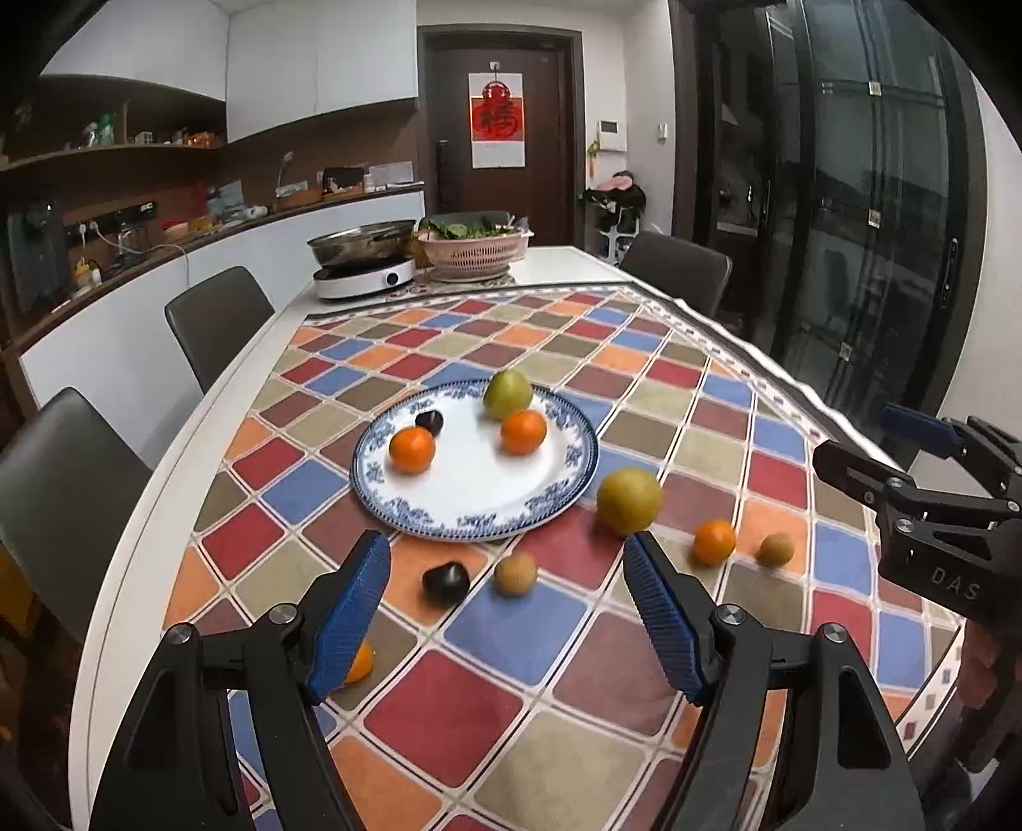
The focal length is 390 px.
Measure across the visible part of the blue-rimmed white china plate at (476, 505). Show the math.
Physical size ≈ 21.6 cm
Edge pixels: (352, 460), (598, 460)
Size in pixels = 598 − 352 = 246 px
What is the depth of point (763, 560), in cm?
23.9
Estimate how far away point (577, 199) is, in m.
2.089
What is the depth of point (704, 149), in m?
1.415
